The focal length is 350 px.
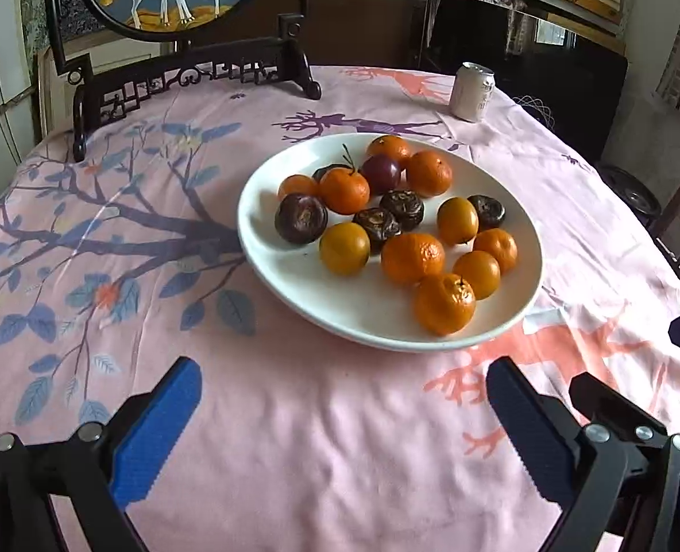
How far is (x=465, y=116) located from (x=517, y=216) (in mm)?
284

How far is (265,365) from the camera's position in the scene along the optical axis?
0.215 m

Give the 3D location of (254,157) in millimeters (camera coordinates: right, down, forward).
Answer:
(-94, -129, 363)

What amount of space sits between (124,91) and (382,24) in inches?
36.55

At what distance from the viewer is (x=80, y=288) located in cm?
23.6

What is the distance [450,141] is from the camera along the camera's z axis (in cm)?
43.2

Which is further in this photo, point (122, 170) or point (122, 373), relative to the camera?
point (122, 170)

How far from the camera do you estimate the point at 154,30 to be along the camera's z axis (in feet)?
1.171

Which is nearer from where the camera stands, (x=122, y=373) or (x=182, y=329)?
(x=122, y=373)

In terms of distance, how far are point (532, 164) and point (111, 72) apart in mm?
617

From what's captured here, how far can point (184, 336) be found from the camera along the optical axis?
0.222 metres

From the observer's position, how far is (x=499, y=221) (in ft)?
0.974

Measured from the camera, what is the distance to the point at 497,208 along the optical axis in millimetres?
299

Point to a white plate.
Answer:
[279,273]

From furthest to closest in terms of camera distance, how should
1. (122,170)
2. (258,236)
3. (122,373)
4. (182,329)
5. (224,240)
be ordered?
(122,170), (224,240), (258,236), (182,329), (122,373)

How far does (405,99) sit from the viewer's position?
529mm

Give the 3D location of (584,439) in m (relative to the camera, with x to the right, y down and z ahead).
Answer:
(0.059, 0.041, 0.064)

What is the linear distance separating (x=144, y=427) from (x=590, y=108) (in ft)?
5.451
